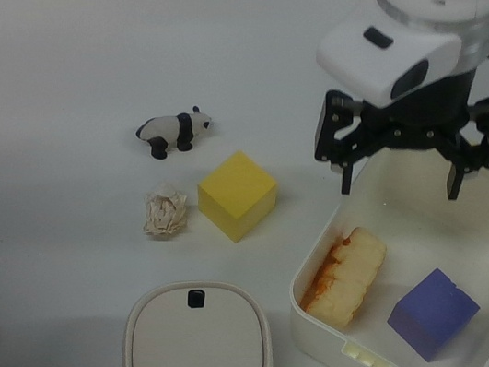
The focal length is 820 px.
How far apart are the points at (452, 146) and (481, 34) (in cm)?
13.0
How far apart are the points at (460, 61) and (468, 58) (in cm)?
0.6
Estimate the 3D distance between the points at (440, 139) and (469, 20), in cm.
13.5
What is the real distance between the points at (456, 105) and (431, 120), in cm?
2.1
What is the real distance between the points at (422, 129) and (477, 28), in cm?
12.6
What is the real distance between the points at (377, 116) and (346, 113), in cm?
2.5
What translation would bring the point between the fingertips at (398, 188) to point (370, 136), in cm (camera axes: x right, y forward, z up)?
-3.1, -4.4, 4.0
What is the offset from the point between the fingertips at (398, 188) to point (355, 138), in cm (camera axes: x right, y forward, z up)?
-4.3, -3.5, 4.0
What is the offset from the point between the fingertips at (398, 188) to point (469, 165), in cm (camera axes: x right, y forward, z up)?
4.9, -4.9, 1.6
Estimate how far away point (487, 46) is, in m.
0.562
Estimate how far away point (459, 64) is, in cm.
55.8
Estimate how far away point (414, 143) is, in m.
0.665
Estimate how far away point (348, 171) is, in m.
0.698
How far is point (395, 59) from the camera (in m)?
0.533
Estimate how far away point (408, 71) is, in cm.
53.2
